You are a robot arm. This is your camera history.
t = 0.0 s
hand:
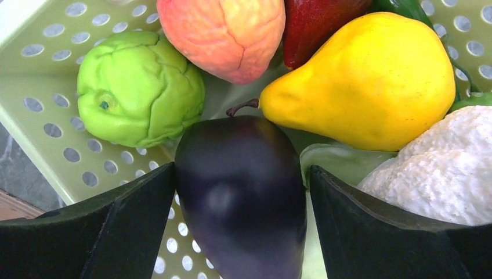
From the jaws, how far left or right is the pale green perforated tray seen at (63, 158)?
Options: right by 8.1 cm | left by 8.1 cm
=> left by 8.1 cm
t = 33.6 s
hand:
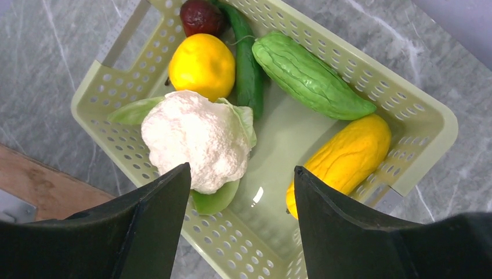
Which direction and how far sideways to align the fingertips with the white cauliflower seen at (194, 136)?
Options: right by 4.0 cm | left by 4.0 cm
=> left by 4.0 cm
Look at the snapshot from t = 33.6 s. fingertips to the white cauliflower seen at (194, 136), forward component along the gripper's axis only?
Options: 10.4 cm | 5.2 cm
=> 5.2 cm
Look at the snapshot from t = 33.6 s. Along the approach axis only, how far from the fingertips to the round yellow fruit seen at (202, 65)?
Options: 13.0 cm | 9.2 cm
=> 13.0 cm
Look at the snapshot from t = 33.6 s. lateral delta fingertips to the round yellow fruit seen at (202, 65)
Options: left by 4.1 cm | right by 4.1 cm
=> left by 4.1 cm
